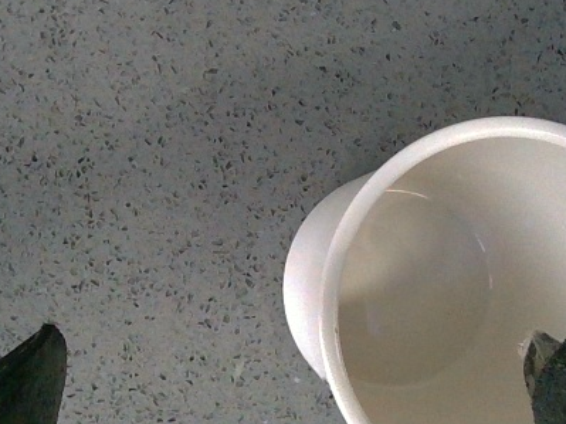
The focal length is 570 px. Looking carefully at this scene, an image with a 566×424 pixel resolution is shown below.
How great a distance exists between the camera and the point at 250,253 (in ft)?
0.686

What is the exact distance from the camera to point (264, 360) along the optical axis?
8.13 inches

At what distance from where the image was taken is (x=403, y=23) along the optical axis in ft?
0.746

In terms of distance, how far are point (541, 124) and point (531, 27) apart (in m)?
0.119

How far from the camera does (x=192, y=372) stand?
0.662 ft

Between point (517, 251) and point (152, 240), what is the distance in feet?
0.419

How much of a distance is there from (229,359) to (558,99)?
0.538 feet

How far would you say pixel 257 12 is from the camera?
0.718 ft

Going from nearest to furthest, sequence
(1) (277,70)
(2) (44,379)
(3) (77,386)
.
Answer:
(2) (44,379) → (3) (77,386) → (1) (277,70)

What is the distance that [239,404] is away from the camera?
8.01 inches

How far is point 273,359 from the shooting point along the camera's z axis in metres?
0.207

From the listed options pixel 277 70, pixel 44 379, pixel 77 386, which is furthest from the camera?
pixel 277 70

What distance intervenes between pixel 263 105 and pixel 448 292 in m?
0.099

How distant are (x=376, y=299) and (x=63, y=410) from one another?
120 mm

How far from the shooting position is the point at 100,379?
196 millimetres

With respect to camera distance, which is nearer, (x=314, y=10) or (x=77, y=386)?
(x=77, y=386)

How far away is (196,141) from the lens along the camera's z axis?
210 mm

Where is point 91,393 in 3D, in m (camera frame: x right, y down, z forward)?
(-0.068, 0.065, 0.195)

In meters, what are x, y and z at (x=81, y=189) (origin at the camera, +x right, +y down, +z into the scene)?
(-0.073, -0.008, 0.201)

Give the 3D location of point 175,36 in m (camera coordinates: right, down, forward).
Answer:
(-0.041, -0.066, 0.213)

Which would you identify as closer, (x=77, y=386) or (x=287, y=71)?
(x=77, y=386)

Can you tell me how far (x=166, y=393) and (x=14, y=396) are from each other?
128 mm
